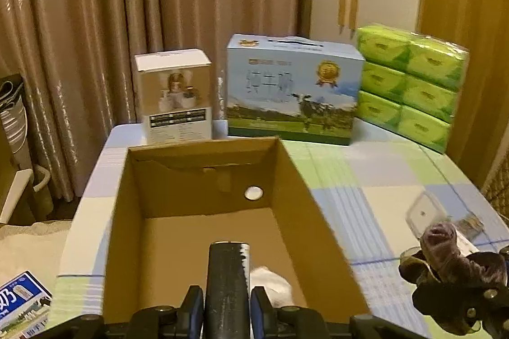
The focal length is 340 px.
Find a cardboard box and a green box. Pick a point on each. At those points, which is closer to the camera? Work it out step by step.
Cardboard box: at (173, 81), depth ≈ 56.9 cm
Green box: at (381, 81), depth ≈ 70.2 cm
Compare the depths: 56.9 < 70.2
Closer to the camera: cardboard box
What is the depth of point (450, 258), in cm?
14.7
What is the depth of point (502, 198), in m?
0.84
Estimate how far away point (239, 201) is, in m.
0.52
